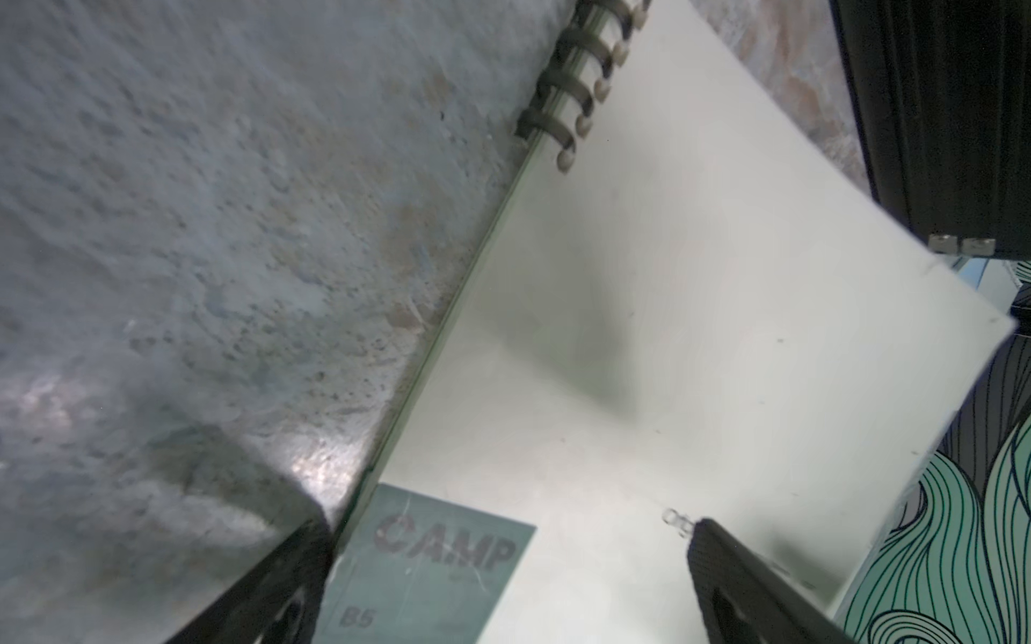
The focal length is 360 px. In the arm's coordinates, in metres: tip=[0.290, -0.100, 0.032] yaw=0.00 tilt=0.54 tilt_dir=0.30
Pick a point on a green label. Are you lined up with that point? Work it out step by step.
Green label: at (436, 562)
Where the gripper would land: (481, 488)
Offset right in the image ≈ -0.015 m
Offset up in the image ≈ -0.020 m
Image right, in the arm's axes = (cos(yaw), sin(yaw)) = (cos(0.00), sin(0.00)) = (1.000, 0.000)
Image up, in the arm's axes = (-sin(yaw), cos(yaw)) = (0.000, 1.000)
Move = offset right × image right + offset up × image up = -0.015 × (1.000, 0.000) + (-0.020) × (0.000, 1.000) = (-0.015, -0.020) m
Goal = tip + move = (0.290, -0.100) + (-0.015, -0.020) = (0.275, -0.120) m
Length of the move = √((-0.015)² + (-0.020)²) = 0.025 m
Lined up (within 0.02 m)? 0.025 ≥ 0.02, so no
